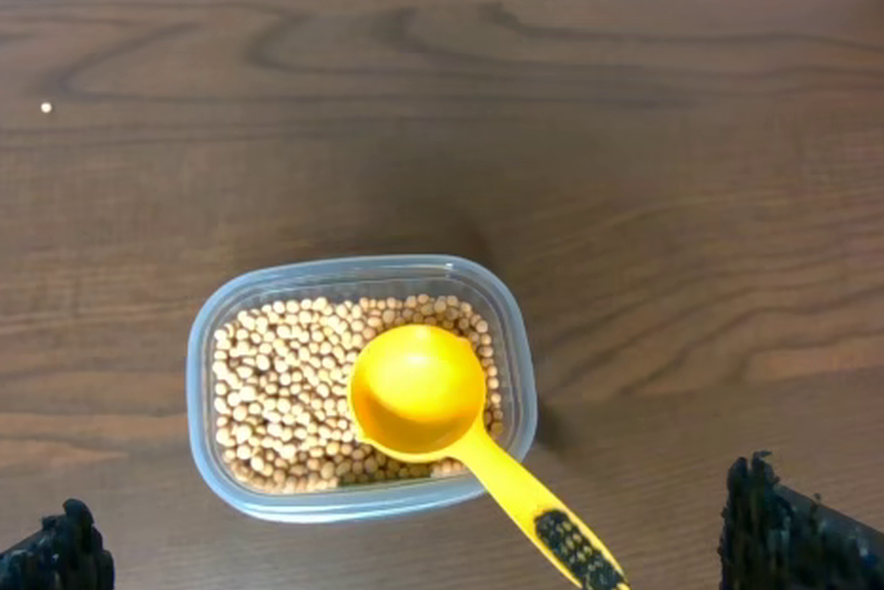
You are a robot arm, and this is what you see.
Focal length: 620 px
I'd like the distance from the camera to the yellow scoop at pixel (x=420, y=391).
Options: 29.5 cm | 6.5 cm | 13.9 cm
29.5 cm
I'm aiming for the yellow scoop at pixel (x=420, y=391): left or right from here?
Options: right | left
right
Straight-line distance, gripper fingertips to the bowl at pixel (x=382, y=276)?
Options: 44.8 cm | 22.1 cm
22.1 cm
